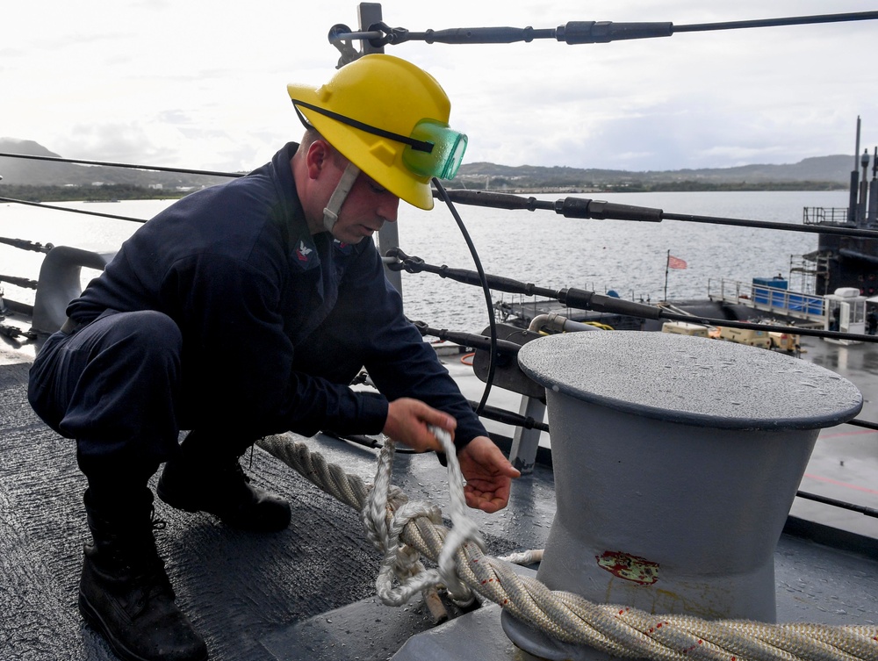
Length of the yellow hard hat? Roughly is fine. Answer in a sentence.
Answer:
Judging from the image, the yellow hard hat is about 30 centimetres long.
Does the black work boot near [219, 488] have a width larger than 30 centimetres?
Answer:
No
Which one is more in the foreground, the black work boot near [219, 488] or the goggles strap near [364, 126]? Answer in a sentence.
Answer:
Weighing the black work boot near [219, 488] against the goggles strap near [364, 126] for camera distance, the nearer is the goggles strap.
